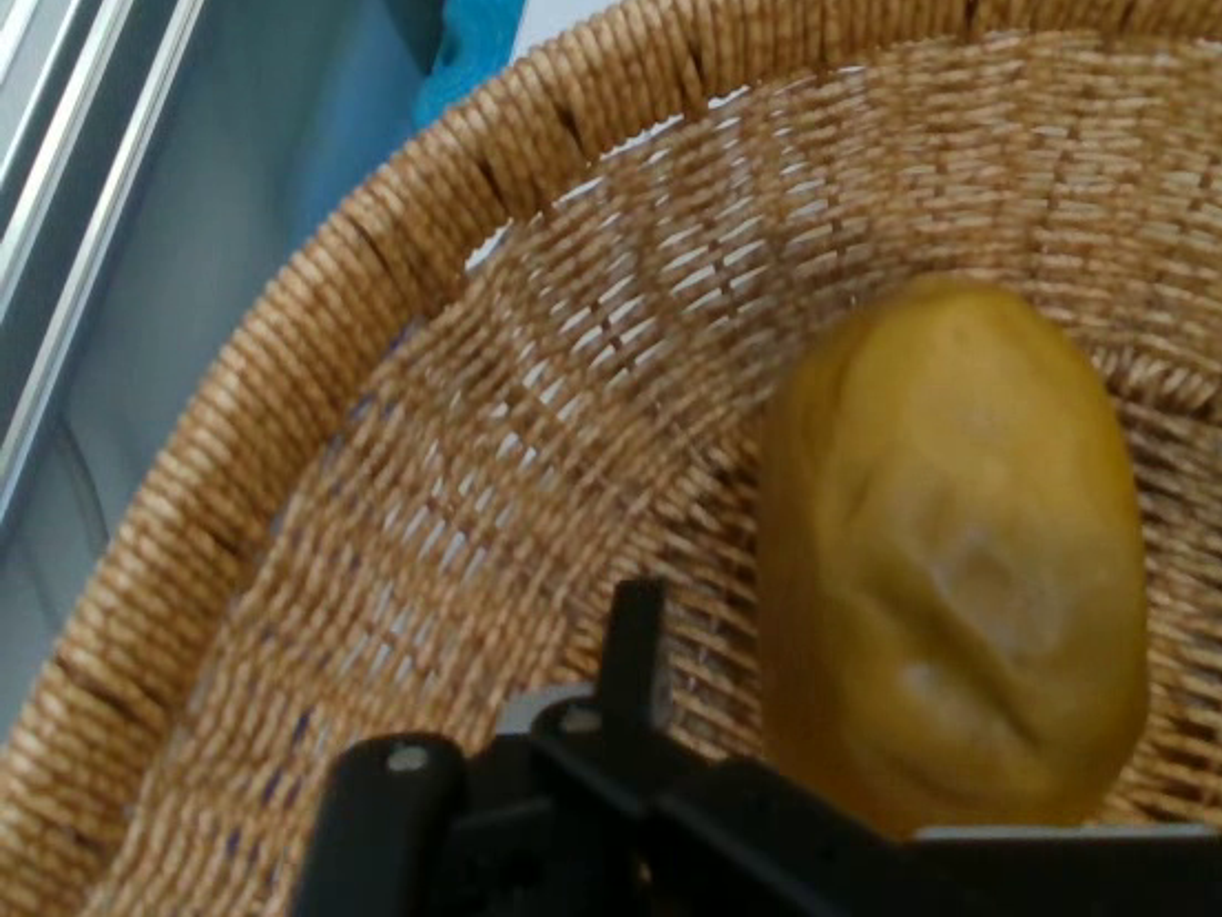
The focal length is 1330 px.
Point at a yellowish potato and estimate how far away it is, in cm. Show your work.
Location: (959, 539)
Edges: (758, 555), (1145, 555)
Span in the image = 1145 - 758 = 387 px
True span ≈ 5.6 cm
Distance = focal length · true span / span in the image = 1330 · 5.6 / 387 = 19.2 cm
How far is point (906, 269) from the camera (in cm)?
24.8
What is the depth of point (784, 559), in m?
0.20
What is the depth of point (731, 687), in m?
0.23
